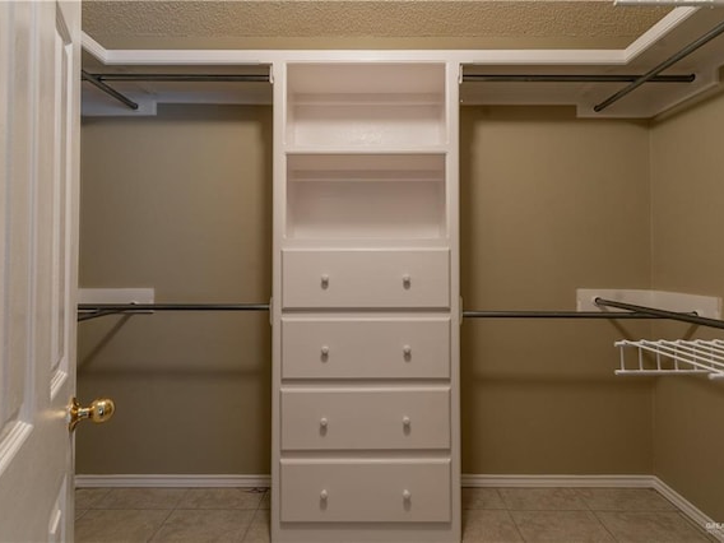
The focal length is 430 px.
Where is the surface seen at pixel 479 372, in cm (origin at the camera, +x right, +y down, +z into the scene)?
(55, 47, 202)

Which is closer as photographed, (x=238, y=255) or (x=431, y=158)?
(x=431, y=158)

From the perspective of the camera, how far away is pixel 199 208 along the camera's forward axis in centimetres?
204

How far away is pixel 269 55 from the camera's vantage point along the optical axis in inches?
63.1

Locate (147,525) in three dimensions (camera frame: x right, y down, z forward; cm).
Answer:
(-86, 102, 176)

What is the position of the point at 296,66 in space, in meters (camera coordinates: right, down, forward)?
(-0.24, -0.77, 1.63)

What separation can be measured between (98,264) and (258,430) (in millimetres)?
1072

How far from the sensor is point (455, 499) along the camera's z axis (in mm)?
1579

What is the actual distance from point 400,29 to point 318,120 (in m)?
0.48

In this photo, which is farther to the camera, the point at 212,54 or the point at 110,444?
the point at 110,444

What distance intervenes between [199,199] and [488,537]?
6.14ft

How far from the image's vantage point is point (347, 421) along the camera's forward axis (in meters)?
1.59

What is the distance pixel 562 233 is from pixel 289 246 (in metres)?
1.27

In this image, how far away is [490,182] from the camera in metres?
2.02

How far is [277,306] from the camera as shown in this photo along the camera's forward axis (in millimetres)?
1594

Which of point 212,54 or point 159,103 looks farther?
point 159,103

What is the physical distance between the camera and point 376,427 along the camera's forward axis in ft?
5.20

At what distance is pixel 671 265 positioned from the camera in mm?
1858

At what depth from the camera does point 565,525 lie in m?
1.71

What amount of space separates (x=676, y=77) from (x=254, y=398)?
220cm

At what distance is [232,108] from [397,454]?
167cm
